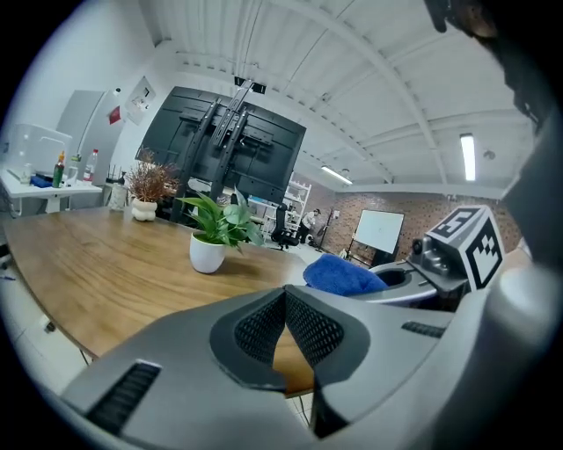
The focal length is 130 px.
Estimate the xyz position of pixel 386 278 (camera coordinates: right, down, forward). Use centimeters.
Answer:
(13.4, 7.0, 13.9)

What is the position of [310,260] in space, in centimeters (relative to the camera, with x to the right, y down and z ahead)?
(67.4, 91.0, 318.2)

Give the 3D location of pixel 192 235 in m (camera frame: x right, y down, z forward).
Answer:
(-0.210, 0.026, 0.274)

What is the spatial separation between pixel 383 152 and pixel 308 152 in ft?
6.619

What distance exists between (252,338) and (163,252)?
0.379m

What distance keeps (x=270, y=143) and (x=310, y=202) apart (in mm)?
3799

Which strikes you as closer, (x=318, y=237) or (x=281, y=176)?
(x=281, y=176)

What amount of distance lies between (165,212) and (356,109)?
12.624 feet

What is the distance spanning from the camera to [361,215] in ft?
10.967

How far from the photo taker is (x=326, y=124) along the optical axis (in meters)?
2.150

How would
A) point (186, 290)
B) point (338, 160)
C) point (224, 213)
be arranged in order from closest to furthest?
point (186, 290) → point (224, 213) → point (338, 160)

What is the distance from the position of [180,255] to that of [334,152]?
3.874 metres

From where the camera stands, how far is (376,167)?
2836 millimetres

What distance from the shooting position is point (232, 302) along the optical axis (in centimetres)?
7.7

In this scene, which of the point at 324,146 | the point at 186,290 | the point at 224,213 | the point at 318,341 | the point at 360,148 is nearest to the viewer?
the point at 318,341

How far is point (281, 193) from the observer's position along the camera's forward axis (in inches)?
37.18

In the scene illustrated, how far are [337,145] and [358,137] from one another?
60.6 cm

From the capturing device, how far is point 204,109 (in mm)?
640

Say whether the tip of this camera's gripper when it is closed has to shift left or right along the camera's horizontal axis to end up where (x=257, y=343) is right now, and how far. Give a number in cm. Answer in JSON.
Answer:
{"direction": "left", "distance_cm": 2.4}

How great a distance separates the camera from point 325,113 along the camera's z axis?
1.997 metres

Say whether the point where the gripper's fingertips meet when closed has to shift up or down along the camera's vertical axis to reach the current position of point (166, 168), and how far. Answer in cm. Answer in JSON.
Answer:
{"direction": "up", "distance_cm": 26.8}

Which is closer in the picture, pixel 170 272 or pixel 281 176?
pixel 170 272

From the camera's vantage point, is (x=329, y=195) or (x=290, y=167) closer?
(x=290, y=167)

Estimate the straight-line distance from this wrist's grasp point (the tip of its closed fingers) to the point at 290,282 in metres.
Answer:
0.308

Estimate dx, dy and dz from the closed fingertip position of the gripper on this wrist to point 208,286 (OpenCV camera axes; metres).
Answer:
(-0.166, 0.081, 0.139)

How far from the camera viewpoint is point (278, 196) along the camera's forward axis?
3.083 ft

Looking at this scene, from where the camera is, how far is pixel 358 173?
380.7cm
